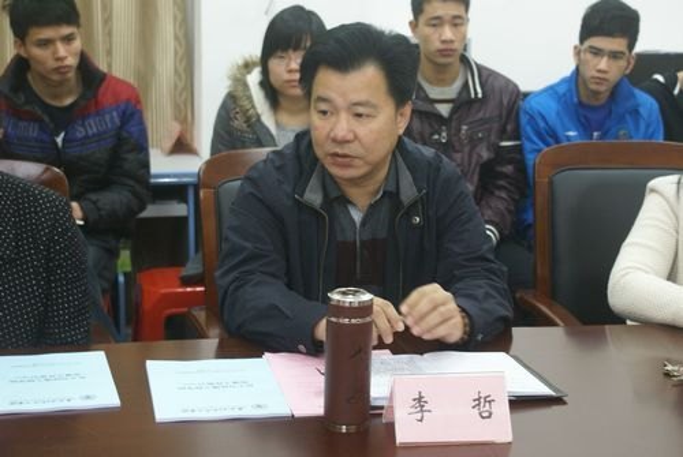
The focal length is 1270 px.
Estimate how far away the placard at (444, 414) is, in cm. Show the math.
Edge pixels: (391, 409), (509, 405)
Actual span ≈ 17.6 cm
Span in pixels = √((509 − 391)² + (409 − 405)²) = 118 px
Depth = focal length × actual span / span in pixels = 1270 × 17.6 / 118 = 189.4 cm
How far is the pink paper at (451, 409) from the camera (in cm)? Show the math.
Edge pixels: (391, 410), (509, 407)
Actual span ≈ 17.5 cm
Span in pixels = √((509 − 391)² + (410 − 407)²) = 118 px
Depth = focal length × actual span / span in pixels = 1270 × 17.5 / 118 = 188.3 cm
